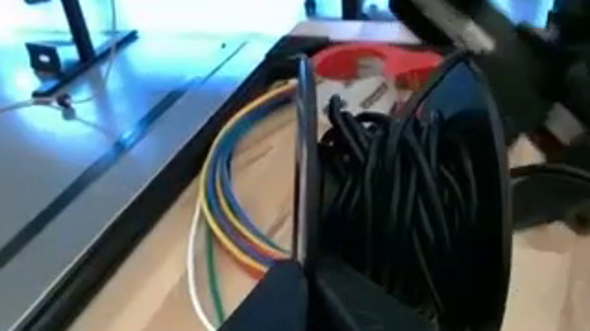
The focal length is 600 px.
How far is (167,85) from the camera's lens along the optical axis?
2.677 meters

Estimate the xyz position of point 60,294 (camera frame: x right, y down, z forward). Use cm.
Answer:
(-16.9, 9.3, 41.3)

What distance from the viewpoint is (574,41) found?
211mm

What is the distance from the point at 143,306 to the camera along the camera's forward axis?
1.379 feet

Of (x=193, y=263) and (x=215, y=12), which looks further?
(x=215, y=12)

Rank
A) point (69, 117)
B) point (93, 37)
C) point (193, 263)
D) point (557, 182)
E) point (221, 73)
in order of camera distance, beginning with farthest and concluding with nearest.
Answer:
point (93, 37), point (221, 73), point (69, 117), point (193, 263), point (557, 182)

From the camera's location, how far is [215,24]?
322.4 centimetres

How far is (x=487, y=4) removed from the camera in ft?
0.762

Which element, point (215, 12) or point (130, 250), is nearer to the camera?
point (130, 250)

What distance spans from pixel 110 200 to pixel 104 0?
200.8 centimetres

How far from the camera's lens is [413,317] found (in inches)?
3.11

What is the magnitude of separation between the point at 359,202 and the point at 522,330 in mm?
292

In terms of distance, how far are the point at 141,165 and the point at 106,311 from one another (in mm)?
1780

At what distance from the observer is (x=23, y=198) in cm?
202.7

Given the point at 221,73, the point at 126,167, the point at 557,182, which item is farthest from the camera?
the point at 221,73

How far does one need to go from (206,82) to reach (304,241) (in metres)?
2.628

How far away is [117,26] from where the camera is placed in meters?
3.284

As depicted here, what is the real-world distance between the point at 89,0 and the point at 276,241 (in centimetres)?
346.2

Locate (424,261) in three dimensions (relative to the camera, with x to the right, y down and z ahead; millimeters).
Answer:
(26, 20, 125)

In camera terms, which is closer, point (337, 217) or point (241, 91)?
point (337, 217)

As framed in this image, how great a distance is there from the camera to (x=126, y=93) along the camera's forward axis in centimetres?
266.0

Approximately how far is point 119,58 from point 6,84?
0.571 m

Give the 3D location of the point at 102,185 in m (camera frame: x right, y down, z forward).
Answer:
(-0.679, 0.071, 2.054)
